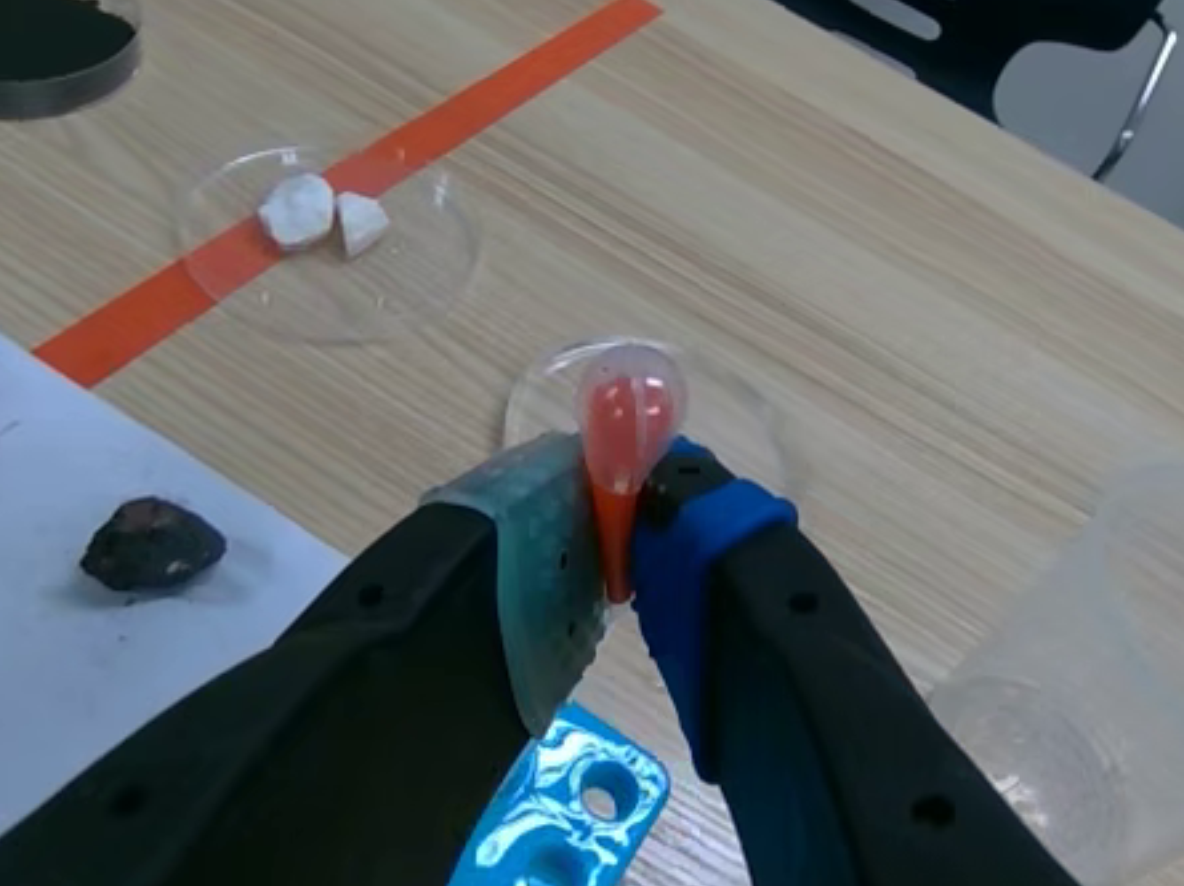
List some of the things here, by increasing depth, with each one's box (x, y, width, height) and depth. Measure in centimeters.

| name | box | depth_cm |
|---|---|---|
| clear petri dish | [931, 678, 197, 208] | 23.2 |
| dark rock | [80, 498, 146, 93] | 23.3 |
| white chalk piece | [258, 173, 77, 80] | 31.5 |
| white chalk piece | [335, 192, 56, 69] | 32.5 |
| clear petri dish | [503, 335, 301, 165] | 33.4 |
| clear petri dish | [176, 144, 303, 199] | 33.6 |

